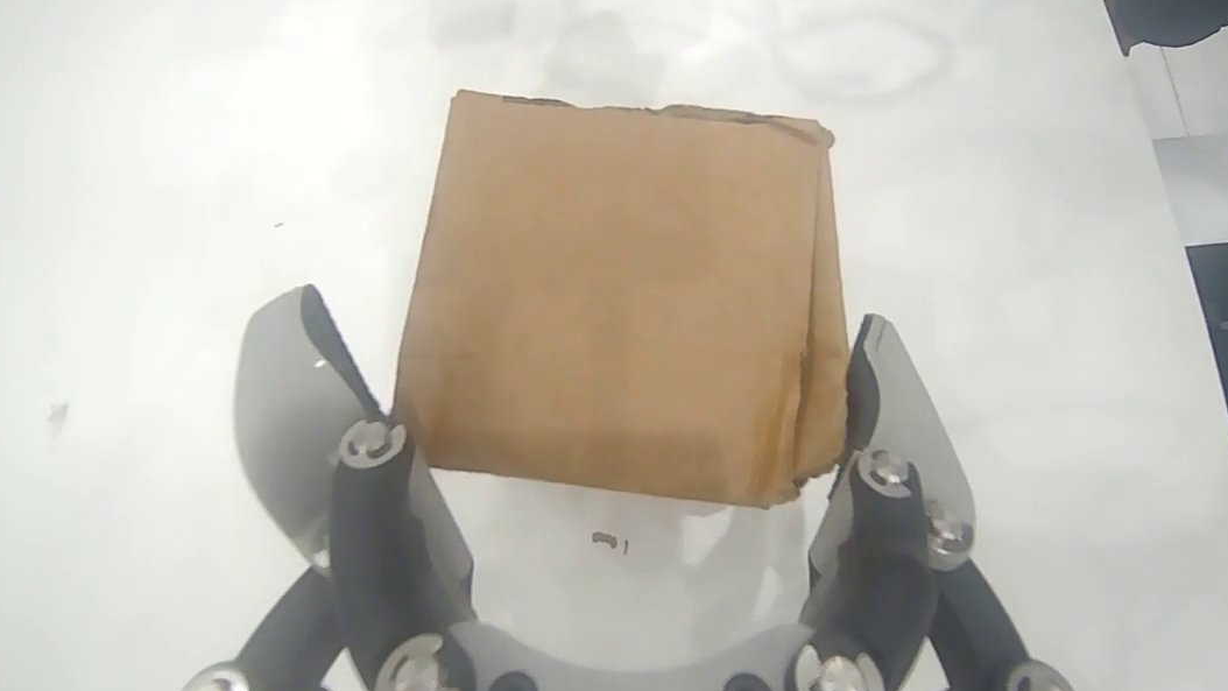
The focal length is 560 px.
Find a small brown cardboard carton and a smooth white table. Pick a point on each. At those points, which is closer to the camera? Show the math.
Small brown cardboard carton: pixel (623, 283), depth ~ 10.8 cm
Smooth white table: pixel (202, 51), depth ~ 23.4 cm
Comparison: 10.8 < 23.4
Closer to the camera: small brown cardboard carton
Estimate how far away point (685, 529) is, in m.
0.17
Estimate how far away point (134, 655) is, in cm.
17.3
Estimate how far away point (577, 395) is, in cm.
10.4
